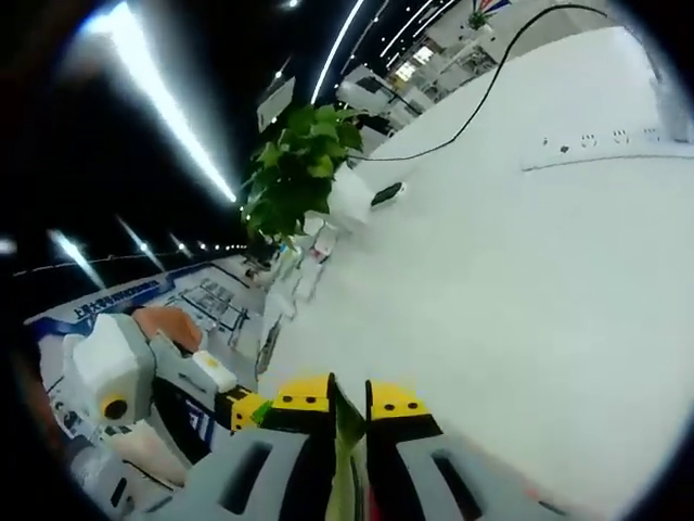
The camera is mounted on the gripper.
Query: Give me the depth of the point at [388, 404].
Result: ~3.1 in.
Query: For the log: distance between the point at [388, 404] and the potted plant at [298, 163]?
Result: ~17.2 in.
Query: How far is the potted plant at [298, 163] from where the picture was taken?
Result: ~16.0 in.
